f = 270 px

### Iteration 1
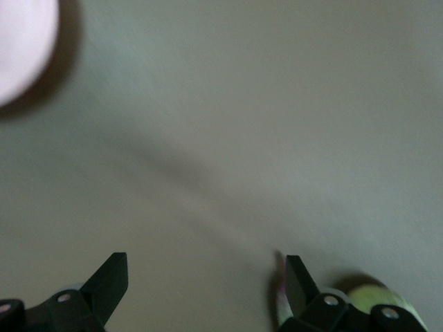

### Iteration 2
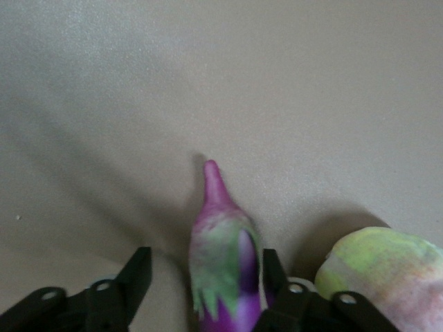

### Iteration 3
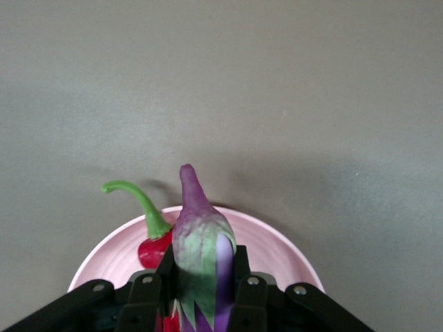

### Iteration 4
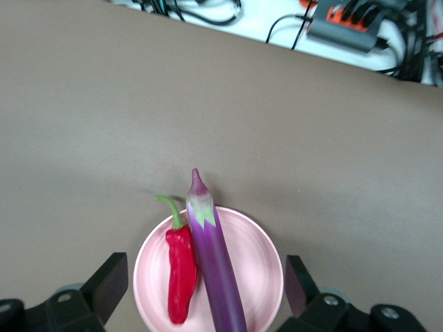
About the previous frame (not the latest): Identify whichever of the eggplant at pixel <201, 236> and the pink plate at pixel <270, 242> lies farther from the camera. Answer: the pink plate
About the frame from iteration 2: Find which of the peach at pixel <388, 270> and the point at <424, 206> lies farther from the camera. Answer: the point at <424, 206>
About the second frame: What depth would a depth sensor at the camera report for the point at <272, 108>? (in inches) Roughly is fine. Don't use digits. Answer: six inches
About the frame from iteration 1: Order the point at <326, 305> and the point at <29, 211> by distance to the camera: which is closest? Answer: the point at <326, 305>
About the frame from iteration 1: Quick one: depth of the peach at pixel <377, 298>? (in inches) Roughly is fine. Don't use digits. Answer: ten inches
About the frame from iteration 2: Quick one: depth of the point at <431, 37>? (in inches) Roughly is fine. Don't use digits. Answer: six inches
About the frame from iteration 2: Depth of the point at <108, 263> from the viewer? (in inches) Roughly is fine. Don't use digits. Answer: six inches
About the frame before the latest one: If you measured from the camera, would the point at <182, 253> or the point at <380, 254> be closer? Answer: the point at <182, 253>
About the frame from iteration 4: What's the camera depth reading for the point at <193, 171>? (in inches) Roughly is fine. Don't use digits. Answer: thirteen inches
